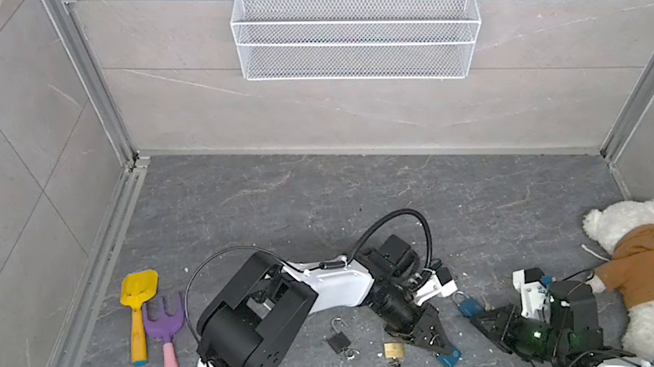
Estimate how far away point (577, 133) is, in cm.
124.4
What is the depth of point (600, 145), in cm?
127.4
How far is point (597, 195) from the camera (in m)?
1.159
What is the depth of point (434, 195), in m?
1.155
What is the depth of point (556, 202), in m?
1.145
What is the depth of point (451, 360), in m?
0.882
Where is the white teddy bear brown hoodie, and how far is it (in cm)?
(653, 279), 94.7 cm
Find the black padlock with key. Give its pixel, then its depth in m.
(340, 343), 0.917 m
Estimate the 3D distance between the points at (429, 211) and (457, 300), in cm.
22.7
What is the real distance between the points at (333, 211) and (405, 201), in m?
0.164
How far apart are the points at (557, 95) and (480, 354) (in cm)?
61.6
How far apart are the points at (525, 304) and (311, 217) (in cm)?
48.3
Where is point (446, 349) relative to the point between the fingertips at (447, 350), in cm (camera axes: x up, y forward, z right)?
0.6, -1.1, -0.5
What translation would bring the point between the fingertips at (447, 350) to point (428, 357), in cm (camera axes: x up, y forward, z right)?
-1.9, 2.2, -2.9
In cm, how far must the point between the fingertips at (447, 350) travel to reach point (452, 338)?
4.7
